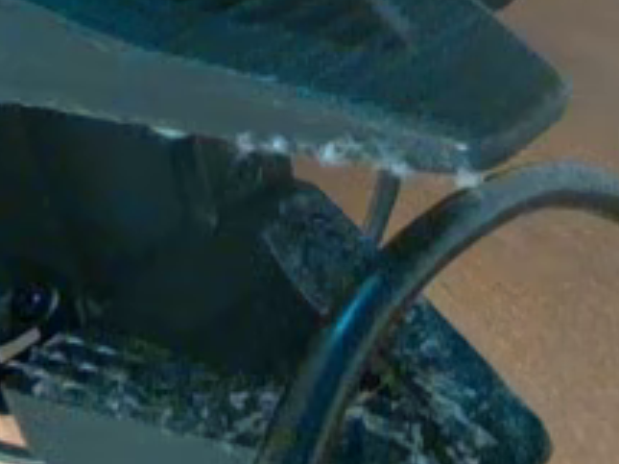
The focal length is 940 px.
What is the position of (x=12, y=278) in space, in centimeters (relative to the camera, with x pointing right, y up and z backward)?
(-4.7, -0.7, -14.4)

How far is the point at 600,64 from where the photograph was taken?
0.62 meters

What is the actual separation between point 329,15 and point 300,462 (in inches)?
1.74

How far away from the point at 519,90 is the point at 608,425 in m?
0.45

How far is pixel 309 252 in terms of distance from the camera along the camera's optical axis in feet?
0.54

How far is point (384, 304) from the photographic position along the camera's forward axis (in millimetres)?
89

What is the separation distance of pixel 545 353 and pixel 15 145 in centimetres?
44.2

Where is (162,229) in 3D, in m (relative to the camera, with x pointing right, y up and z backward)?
(-0.026, 0.000, -0.160)

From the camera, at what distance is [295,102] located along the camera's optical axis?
0.287 feet

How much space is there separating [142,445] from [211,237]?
4.0 cm

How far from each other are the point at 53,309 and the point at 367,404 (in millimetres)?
56

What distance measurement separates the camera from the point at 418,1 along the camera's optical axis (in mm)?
96

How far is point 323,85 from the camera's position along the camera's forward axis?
87mm

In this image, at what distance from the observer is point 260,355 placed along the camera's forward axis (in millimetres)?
156

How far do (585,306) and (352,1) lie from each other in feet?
1.55

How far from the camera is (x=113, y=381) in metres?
0.14

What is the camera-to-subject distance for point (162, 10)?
0.305 feet

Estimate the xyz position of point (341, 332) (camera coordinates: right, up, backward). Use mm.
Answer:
(3, -9, -87)
